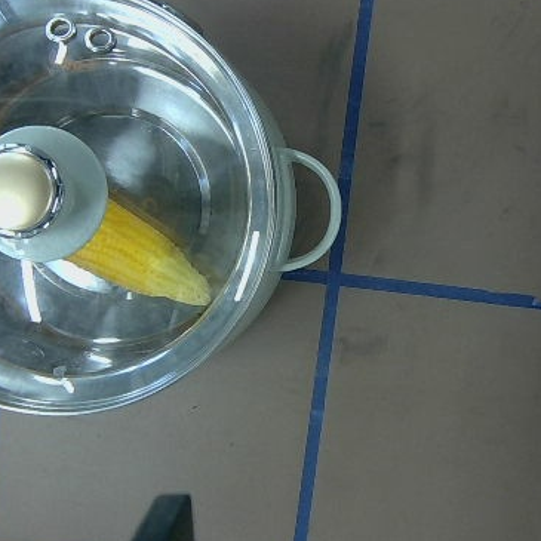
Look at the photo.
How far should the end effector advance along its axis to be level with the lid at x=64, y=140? It's 19.4 cm.
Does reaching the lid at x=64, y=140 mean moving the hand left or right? That's left.
